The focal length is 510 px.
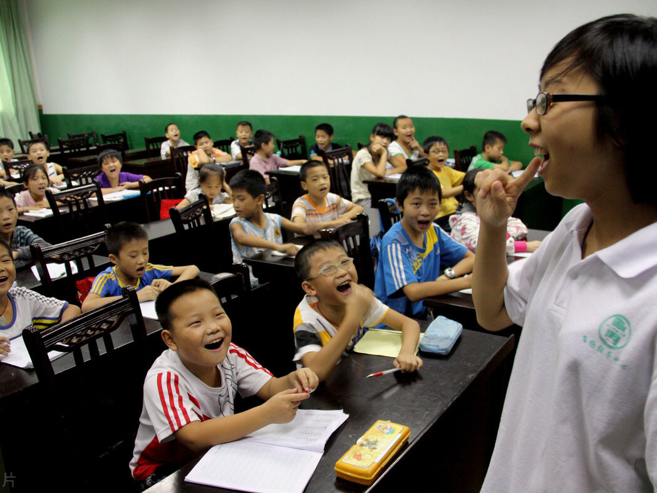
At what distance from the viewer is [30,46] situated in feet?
34.9

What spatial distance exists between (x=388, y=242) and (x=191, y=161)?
3.57m

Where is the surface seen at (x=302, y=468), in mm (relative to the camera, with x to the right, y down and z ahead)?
(-50, 434, 1004)

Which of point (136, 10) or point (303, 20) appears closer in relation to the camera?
point (303, 20)

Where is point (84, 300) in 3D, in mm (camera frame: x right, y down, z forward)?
(-1021, 225, 2139)

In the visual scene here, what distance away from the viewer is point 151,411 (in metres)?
1.19

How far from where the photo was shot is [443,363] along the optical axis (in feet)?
4.60

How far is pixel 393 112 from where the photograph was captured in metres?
6.06

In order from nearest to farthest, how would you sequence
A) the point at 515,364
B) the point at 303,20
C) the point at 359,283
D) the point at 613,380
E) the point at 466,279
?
the point at 613,380 → the point at 515,364 → the point at 466,279 → the point at 359,283 → the point at 303,20

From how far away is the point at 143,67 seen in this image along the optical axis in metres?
8.88

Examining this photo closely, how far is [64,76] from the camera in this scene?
33.7 feet

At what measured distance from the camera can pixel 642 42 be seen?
21.4 inches

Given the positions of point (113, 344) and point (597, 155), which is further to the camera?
point (113, 344)

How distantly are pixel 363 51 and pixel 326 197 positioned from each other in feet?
11.4

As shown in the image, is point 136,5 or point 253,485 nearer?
point 253,485

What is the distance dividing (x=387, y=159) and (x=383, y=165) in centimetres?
37

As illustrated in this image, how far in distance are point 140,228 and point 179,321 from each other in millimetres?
970

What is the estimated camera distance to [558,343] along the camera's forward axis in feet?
1.97

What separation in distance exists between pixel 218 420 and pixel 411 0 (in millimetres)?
5505

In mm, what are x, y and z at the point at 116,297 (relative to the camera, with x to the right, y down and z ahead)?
(-832, 202, 2011)

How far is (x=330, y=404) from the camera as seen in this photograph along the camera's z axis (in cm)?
123

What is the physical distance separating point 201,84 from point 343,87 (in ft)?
9.11

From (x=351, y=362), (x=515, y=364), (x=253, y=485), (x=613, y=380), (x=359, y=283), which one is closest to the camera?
(x=613, y=380)
